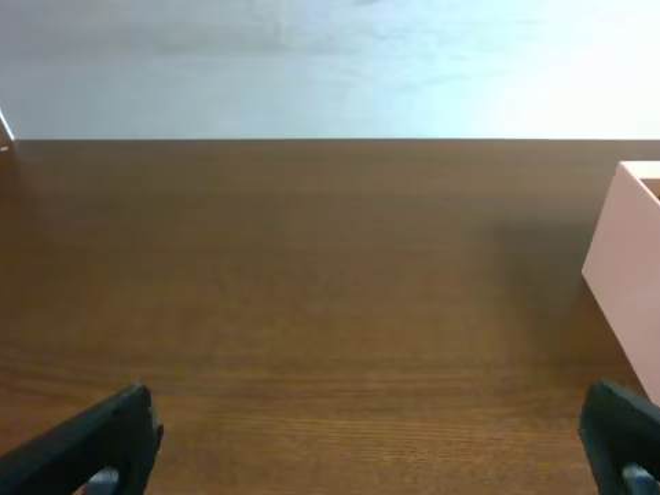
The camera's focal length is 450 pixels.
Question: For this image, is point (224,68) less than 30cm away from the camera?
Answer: no

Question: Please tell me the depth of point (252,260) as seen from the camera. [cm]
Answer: roughly 40.9cm

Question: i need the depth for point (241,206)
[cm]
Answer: roughly 49.0cm

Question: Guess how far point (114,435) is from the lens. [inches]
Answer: roughly 3.3in

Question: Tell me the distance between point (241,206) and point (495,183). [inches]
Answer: roughly 11.1in

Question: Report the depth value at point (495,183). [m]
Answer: roughly 0.486m

